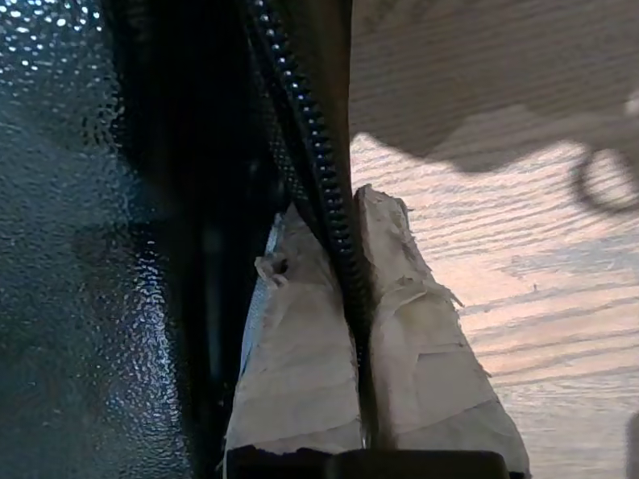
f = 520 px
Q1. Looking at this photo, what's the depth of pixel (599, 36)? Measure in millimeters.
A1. 218 millimeters

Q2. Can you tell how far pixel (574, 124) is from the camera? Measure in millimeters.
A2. 242 millimeters

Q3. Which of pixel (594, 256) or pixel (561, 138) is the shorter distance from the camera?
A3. pixel (561, 138)

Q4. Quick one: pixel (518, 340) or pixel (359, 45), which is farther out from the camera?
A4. pixel (518, 340)

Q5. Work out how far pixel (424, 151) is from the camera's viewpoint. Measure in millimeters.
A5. 245 millimeters

